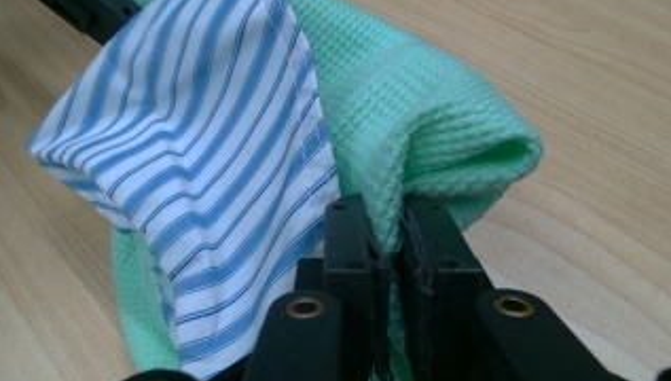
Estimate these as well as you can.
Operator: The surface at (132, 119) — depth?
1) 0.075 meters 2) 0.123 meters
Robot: 2
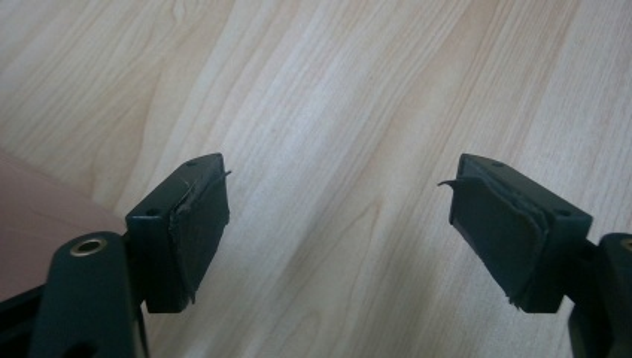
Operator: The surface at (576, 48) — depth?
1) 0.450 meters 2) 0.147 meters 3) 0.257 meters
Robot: 2
